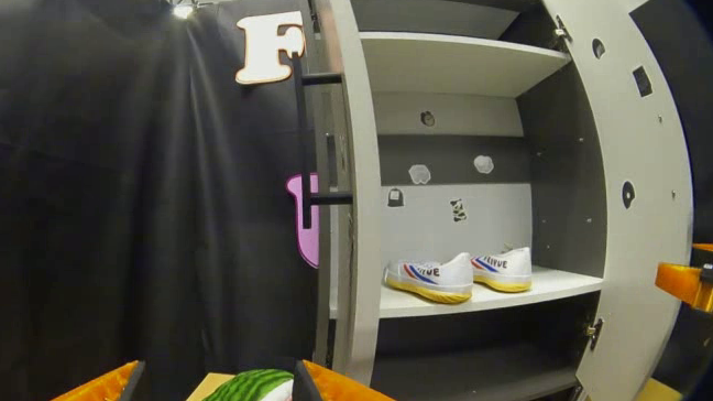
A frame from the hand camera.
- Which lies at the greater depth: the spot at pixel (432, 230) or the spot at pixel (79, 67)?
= spot at pixel (432, 230)
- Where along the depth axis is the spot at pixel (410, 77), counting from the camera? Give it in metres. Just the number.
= 0.665
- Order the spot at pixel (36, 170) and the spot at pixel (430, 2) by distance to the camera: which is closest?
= spot at pixel (36, 170)
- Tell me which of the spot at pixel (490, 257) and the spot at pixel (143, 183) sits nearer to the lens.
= spot at pixel (490, 257)
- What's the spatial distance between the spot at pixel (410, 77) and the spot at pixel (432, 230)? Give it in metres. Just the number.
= 0.349
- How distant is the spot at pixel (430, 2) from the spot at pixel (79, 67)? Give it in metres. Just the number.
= 0.695
